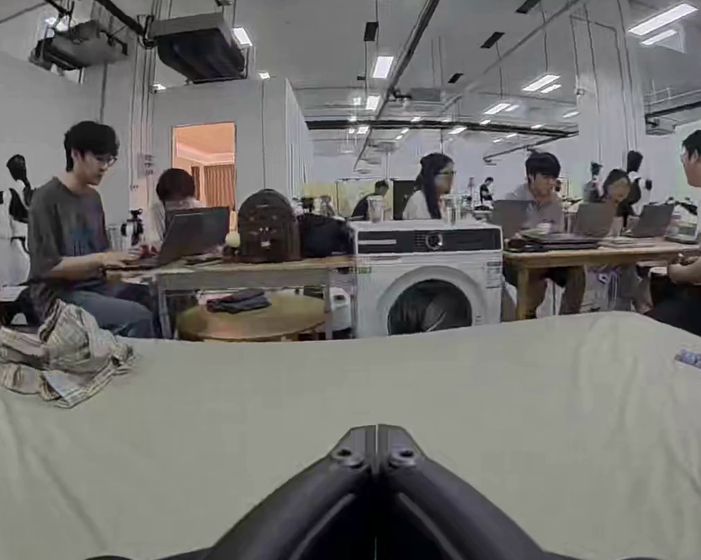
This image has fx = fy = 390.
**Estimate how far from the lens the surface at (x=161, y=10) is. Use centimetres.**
About 482 cm from the camera.

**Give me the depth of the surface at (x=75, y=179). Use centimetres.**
It's roughly 136 cm from the lens.

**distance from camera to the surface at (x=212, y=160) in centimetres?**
Its depth is about 625 cm.

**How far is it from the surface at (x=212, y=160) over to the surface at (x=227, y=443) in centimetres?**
It comes to 649 cm.

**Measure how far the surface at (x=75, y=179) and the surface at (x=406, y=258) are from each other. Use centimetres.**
They're about 142 cm apart.

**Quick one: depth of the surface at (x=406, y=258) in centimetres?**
Around 146 cm.

